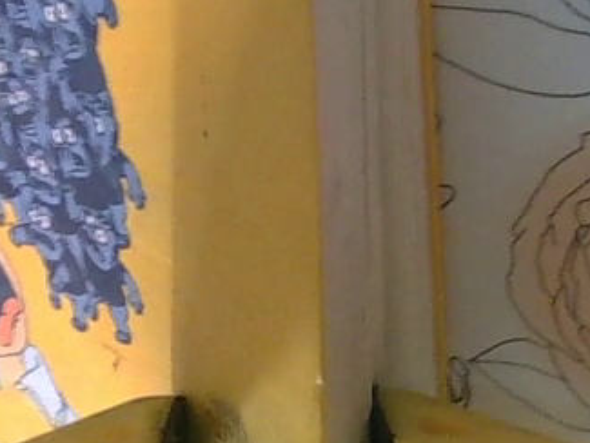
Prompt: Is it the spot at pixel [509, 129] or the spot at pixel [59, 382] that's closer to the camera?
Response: The spot at pixel [509, 129].

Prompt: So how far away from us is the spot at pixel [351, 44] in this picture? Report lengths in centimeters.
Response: 6.8 centimetres.

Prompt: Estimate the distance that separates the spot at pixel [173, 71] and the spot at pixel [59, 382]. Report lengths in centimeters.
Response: 6.6 centimetres.

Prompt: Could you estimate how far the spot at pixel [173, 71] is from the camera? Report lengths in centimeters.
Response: 7.7 centimetres.

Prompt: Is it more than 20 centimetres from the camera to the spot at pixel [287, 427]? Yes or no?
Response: No.

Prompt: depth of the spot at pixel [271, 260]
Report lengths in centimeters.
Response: 7.7 centimetres.

